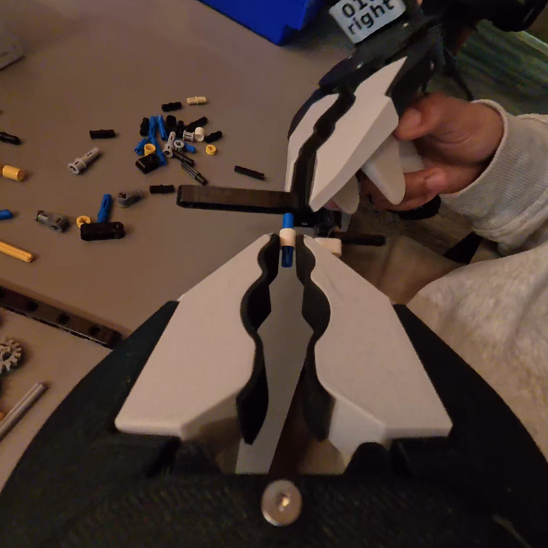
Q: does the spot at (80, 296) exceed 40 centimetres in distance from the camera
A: nope
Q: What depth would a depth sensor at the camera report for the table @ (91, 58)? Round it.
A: It's 29 centimetres away.
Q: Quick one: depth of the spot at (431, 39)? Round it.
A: Around 17 centimetres.
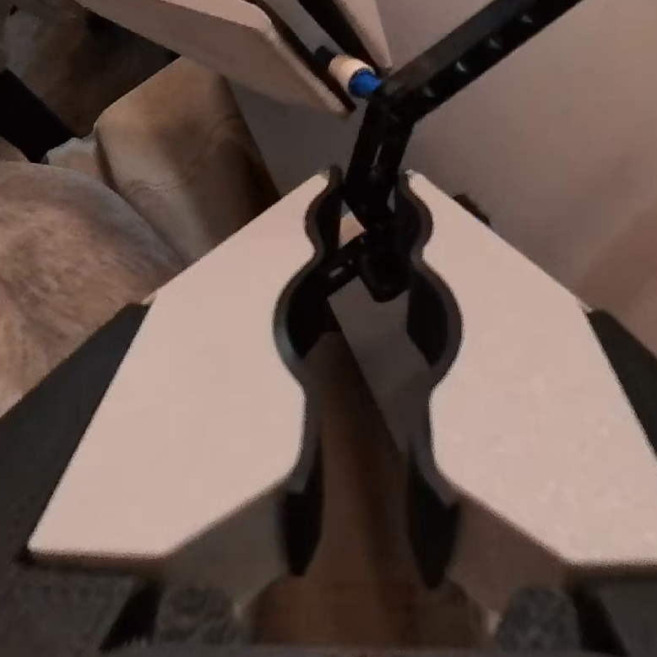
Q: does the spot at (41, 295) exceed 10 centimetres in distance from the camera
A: yep
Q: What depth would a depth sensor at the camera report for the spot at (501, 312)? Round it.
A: It's 9 centimetres away.
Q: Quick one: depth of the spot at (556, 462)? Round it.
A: Around 7 centimetres.
